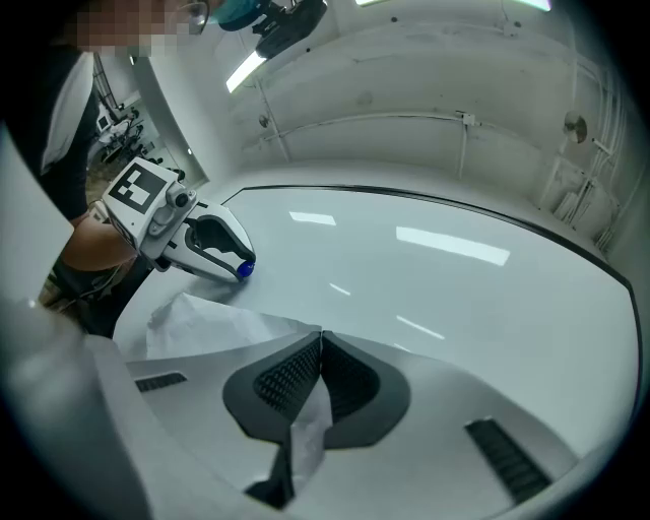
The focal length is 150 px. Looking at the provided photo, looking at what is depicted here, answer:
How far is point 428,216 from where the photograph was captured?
0.588ft

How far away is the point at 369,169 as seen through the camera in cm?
126.6

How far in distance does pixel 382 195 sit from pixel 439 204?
9.0cm

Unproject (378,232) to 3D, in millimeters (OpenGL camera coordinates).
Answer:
(68, 35, -190)

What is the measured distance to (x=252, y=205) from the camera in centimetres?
39.8

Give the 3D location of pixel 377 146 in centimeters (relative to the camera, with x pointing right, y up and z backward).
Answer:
(51.0, 110.8, -126.3)

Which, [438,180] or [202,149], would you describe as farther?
[202,149]

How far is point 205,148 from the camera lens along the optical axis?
220.9 centimetres

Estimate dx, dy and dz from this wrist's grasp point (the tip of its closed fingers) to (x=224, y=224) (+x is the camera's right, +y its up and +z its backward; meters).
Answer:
(-0.130, 0.100, -0.078)

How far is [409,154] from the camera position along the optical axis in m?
1.13

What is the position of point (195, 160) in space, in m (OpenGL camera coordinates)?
(-2.838, 2.163, -2.408)

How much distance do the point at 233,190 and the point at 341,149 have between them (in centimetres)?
166.6

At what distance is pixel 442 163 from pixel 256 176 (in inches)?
93.93

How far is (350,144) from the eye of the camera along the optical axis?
4.600ft

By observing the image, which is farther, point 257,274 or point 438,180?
point 438,180

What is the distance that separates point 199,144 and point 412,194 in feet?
12.82

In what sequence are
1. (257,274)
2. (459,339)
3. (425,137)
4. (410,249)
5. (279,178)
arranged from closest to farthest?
(459,339) < (410,249) < (257,274) < (425,137) < (279,178)

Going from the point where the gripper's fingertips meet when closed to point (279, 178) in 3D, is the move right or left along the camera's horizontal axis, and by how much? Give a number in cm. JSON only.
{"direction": "left", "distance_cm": 54.6}

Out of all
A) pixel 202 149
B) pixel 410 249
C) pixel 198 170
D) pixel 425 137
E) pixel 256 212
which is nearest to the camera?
pixel 410 249

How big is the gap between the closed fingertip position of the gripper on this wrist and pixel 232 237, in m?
0.17

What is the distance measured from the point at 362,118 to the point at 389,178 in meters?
0.67

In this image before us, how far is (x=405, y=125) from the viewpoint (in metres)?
0.95

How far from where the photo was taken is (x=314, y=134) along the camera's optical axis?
1.53m

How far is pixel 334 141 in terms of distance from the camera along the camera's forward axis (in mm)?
1476

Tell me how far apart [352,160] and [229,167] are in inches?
109.43

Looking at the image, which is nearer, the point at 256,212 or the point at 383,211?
the point at 383,211
